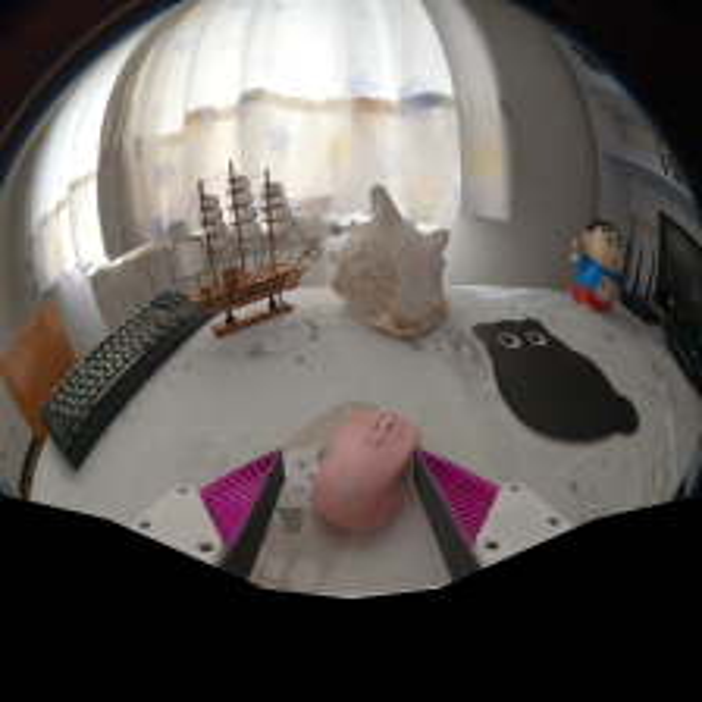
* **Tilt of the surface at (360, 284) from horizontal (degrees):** 84 degrees
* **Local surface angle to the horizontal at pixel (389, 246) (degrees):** 54 degrees
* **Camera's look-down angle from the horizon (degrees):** 36 degrees
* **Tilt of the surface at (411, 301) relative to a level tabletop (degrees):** 76 degrees
